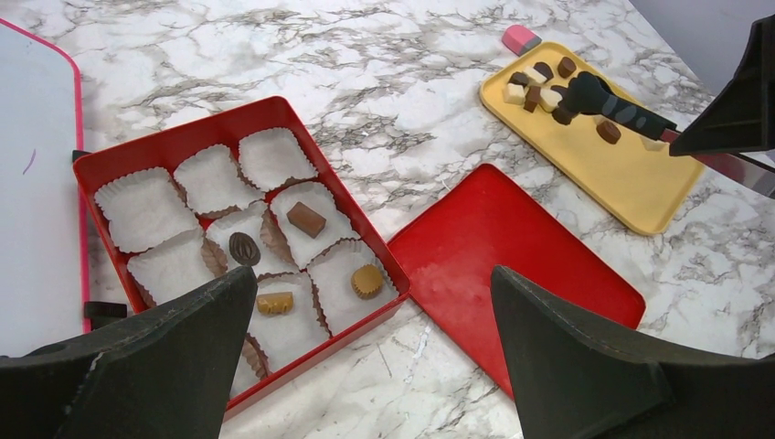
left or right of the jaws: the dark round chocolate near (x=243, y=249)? Left, I think.
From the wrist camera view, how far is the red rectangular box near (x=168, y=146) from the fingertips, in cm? Estimated at 32.3 cm.
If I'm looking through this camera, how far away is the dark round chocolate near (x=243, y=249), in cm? 37.5 cm.
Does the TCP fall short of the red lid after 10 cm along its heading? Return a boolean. True
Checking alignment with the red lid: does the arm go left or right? I'm going with right.
